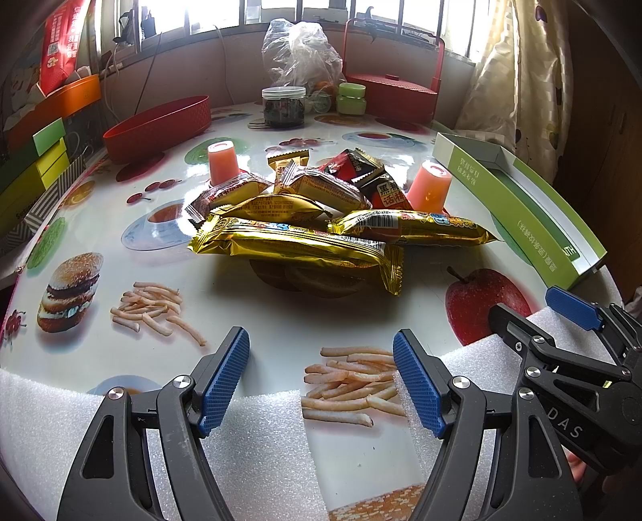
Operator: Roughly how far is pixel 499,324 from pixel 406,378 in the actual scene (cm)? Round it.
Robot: 8 cm
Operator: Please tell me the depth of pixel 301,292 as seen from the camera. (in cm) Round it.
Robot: 14 cm
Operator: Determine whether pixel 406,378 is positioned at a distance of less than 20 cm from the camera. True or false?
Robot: true
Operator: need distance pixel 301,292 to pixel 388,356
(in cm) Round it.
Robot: 6 cm
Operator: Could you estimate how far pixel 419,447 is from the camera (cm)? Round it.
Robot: 9 cm
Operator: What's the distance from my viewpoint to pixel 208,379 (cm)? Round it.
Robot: 7 cm
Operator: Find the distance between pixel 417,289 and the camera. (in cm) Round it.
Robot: 15 cm
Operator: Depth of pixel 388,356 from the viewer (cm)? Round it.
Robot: 12 cm
